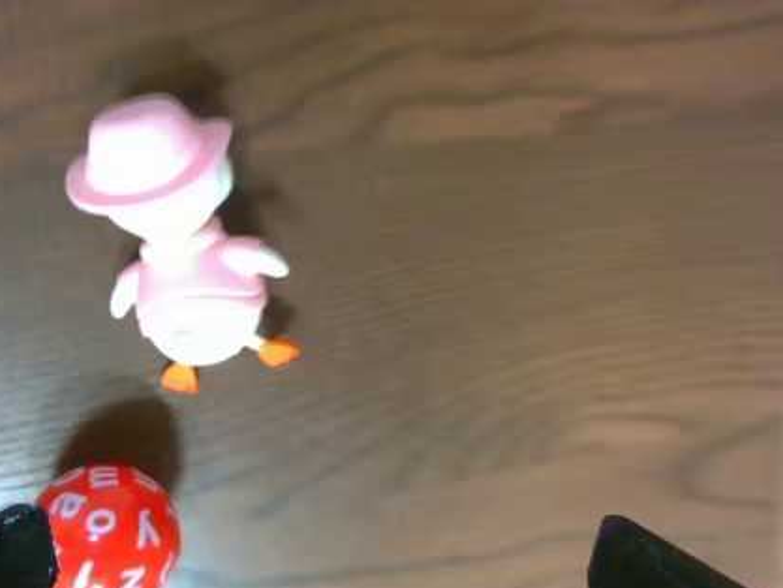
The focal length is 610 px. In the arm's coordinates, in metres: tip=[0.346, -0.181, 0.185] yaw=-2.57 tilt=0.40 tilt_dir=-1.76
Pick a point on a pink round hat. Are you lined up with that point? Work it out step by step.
Pink round hat: at (154, 151)
Going straight down, the gripper lands at: (203, 364)
Gap right in the picture ≈ -0.018 m
Gap up in the picture ≈ 0.081 m
Picture right, in the arm's axes = (cos(yaw), sin(yaw)) = (cos(-2.57), sin(-2.57)) = (-0.841, -0.541)
Picture up, in the arm's axes = (-sin(yaw), cos(yaw)) = (0.541, -0.841)
Move = gap right × picture right + gap up × picture up = -0.018 × (-0.841, -0.541) + 0.081 × (0.541, -0.841) = (0.059, -0.058) m
Target = tip + move = (0.346, -0.181) + (0.059, -0.058) = (0.405, -0.239) m
Length of the move = √(0.059² + (-0.058)²) = 0.083 m
Lined up (within 0.02 m)? 0.083 ≥ 0.02, so no
